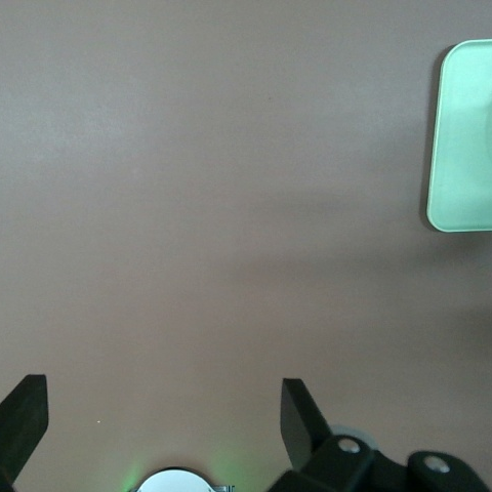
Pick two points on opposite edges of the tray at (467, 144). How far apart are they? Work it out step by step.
True span ≈ 27.1 cm
Edge pixels: (468, 40), (468, 231)
Span in the image = 231 - 40 = 191 px
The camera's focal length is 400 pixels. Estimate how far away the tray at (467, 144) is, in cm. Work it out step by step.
Distance from the camera = focal length · true span / span in the image = 400 · 27.1 / 191 = 56.8 cm
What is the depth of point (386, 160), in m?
0.586
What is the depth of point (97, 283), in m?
0.633
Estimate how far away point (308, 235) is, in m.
0.613
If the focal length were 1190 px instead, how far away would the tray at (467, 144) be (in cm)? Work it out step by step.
Distance from the camera = focal length · true span / span in the image = 1190 · 27.1 / 191 = 168.8 cm
